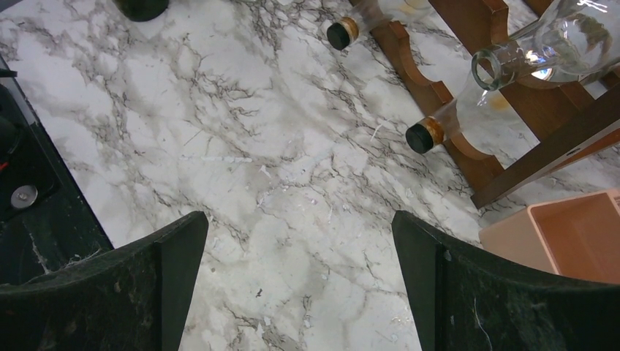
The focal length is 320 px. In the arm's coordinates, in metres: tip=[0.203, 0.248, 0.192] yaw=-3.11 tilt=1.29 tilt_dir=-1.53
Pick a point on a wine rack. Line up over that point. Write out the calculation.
Wine rack: pixel (571, 121)
Going straight down, the gripper lands at: (317, 269)
Gap right in the image: about 0.160 m
Gap up in the image: about 0.062 m
Image right, in the arm's axes = (cos(yaw), sin(yaw)) = (cos(-3.11), sin(-3.11)) = (-1.000, -0.032)
Image up, in the arm's axes = (-sin(yaw), cos(yaw)) = (0.032, -1.000)
Move = gap right * image right + gap up * image up = 0.160 * (-1.000, -0.032) + 0.062 * (0.032, -1.000) = (-0.158, -0.067) m
Goal = tip + move = (0.203, 0.248) + (-0.158, -0.067) = (0.045, 0.181) m
Distance to move = sqrt((-0.158)^2 + (-0.067)^2) = 0.172 m
Lined up before moving (within 0.02 m)? 0.172 >= 0.02, so no
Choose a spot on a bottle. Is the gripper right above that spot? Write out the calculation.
Bottle: pixel (386, 14)
Going straight down, the gripper lands at: (317, 269)
Gap right in the image: about 0.087 m
Gap up in the image: about 0.274 m
Image right, in the arm's axes = (cos(yaw), sin(yaw)) = (cos(-3.11), sin(-3.11)) = (-1.000, -0.032)
Image up, in the arm's axes = (-sin(yaw), cos(yaw)) = (0.032, -1.000)
Move = gap right * image right + gap up * image up = 0.087 * (-1.000, -0.032) + 0.274 * (0.032, -1.000) = (-0.078, -0.277) m
Goal = tip + move = (0.203, 0.248) + (-0.078, -0.277) = (0.125, -0.029) m
Distance to move = sqrt((-0.078)^2 + (-0.277)^2) = 0.288 m
Lined up (within 0.02 m)? 0.288 >= 0.02, so no
